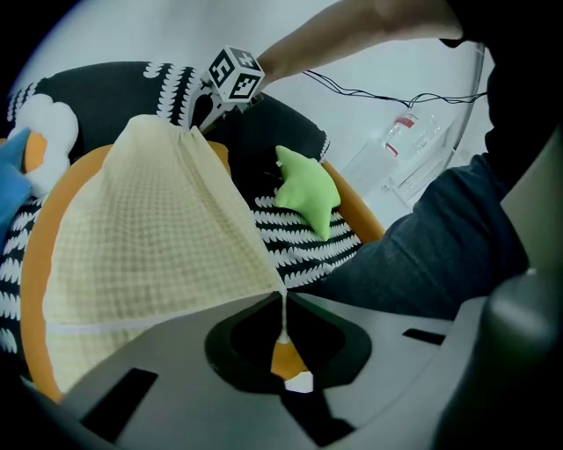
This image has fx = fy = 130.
For this image, determine the depth of point (287, 170). (in mm) A rough figure will do. Answer in JSON.
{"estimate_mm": 452}
Is point (313, 113) further back in the scene than point (363, 189)? Answer in JSON.
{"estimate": false}
Which is at less depth: point (375, 231) or point (263, 199)? Answer in JSON.
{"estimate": "point (263, 199)"}
Is the camera more than 240 millimetres away from point (303, 190)? Answer in JSON.
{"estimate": true}
